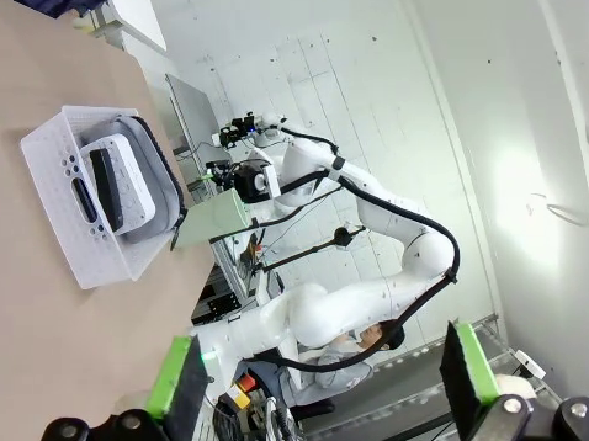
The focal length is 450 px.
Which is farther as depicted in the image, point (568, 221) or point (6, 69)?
point (568, 221)

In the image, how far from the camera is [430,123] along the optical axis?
340.6 cm

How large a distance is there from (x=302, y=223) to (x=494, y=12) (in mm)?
2083

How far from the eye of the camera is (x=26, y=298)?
37.9 centimetres

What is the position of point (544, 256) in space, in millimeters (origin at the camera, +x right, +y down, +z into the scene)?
(1676, 257, 2686)

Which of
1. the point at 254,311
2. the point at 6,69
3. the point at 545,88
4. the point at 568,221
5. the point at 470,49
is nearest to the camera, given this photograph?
the point at 6,69

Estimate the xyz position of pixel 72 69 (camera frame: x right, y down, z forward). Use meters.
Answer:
(-0.373, -0.250, 0.656)

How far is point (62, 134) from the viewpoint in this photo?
0.439 m

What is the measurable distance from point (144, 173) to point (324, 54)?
294.0 centimetres

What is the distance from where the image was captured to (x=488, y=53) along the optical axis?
2.420 m

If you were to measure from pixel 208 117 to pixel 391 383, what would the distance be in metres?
2.487

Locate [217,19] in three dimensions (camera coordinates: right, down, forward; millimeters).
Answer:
(-602, -1570, 3217)

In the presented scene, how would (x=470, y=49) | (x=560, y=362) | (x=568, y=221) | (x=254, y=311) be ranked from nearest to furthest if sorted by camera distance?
(x=254, y=311)
(x=568, y=221)
(x=470, y=49)
(x=560, y=362)

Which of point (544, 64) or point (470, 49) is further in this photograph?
point (470, 49)

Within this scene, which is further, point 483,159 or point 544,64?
point 483,159

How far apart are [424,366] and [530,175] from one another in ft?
5.974

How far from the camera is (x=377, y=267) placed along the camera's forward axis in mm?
3629

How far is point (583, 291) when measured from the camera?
2.323m

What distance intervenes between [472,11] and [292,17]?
1.427 meters

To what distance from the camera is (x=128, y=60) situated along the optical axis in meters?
0.995

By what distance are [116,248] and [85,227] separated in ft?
0.151

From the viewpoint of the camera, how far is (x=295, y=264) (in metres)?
3.592

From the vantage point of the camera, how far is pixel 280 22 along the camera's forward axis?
3.231 meters
